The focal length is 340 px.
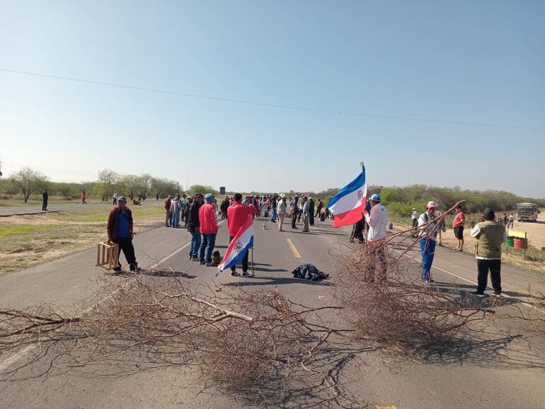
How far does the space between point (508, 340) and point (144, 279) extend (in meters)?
6.76

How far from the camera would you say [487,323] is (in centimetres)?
526

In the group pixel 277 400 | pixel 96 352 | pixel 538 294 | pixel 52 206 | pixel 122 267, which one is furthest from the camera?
pixel 52 206

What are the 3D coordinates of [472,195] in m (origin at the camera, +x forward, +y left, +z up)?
(74.44, -43.66, 1.93)

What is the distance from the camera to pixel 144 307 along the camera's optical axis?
4.38 metres

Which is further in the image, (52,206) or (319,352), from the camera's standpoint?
(52,206)

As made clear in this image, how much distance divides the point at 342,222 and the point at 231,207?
2.66 m

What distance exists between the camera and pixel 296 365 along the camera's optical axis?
3.81 metres

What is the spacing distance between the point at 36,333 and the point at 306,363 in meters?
3.47

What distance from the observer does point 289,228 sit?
73.1 ft

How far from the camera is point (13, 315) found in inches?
165

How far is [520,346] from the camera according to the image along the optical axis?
14.9 feet

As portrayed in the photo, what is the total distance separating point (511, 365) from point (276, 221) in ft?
75.7

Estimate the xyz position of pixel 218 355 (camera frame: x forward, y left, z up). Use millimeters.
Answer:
(3645, 579, -1615)

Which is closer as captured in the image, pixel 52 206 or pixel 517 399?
pixel 517 399

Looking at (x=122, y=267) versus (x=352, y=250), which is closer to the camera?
(x=352, y=250)

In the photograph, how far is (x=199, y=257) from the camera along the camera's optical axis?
977 cm

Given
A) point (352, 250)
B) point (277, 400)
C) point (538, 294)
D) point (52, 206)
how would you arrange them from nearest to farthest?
1. point (277, 400)
2. point (352, 250)
3. point (538, 294)
4. point (52, 206)

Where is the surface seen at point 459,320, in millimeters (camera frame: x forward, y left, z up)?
(4766, -2607, -1628)

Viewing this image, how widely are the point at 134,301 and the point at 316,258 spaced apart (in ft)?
23.7

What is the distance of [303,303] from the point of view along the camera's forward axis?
243 inches

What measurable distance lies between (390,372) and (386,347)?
0.66m

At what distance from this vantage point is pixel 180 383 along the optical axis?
11.4 ft
